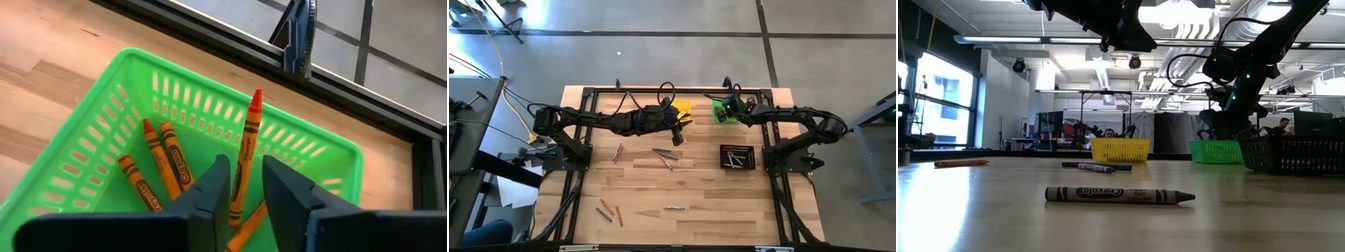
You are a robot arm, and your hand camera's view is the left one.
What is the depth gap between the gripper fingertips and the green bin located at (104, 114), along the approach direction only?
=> 0.9 in
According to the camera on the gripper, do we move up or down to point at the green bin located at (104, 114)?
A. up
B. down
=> A
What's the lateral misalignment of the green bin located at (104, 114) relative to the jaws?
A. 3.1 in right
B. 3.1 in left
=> B
